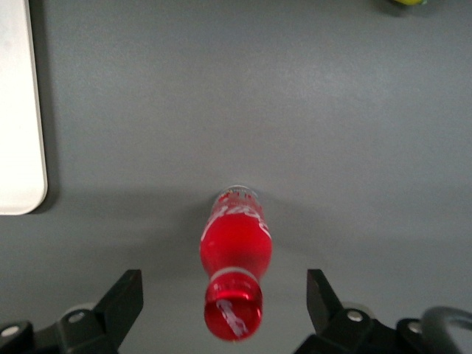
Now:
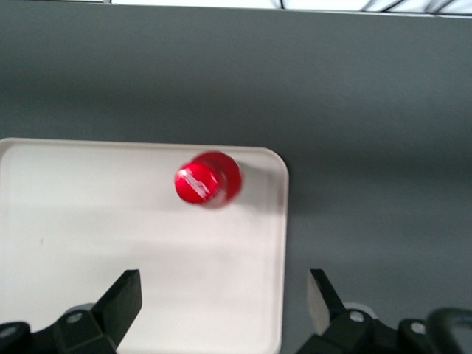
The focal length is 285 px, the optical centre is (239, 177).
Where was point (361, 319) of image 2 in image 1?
on the gripper
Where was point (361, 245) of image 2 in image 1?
[141, 71]
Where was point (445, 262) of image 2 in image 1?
[249, 89]
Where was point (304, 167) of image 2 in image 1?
out of view
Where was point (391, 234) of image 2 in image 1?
[179, 54]
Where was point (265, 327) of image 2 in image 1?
[32, 177]
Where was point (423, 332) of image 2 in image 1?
on the gripper
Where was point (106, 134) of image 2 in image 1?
out of view
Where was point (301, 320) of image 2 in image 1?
[75, 168]
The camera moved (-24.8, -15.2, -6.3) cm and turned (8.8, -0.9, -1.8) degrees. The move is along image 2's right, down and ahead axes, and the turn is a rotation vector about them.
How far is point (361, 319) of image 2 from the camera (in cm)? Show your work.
In image 1: it moves with the camera, so can't triangulate
Depth ≈ 9.2 cm
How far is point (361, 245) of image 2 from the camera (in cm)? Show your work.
In image 1: (141, 71)
Lens distortion: small
With the camera's turn undone = (141, 71) rotated by (-8.8, 0.9, 1.8) degrees = (153, 116)
Shift in x = 153 - 361 = -208 px
Pixels from centre = 153 - 239 = -86 px
Depth = (focal length × move right - pixels from centre × move ahead) / shift = (285 × (-24.8) - (-86) × (-6.3)) / (-208) = (-7068 - 541.8) / (-208) = -7609.8 / (-208) = 36.6 cm
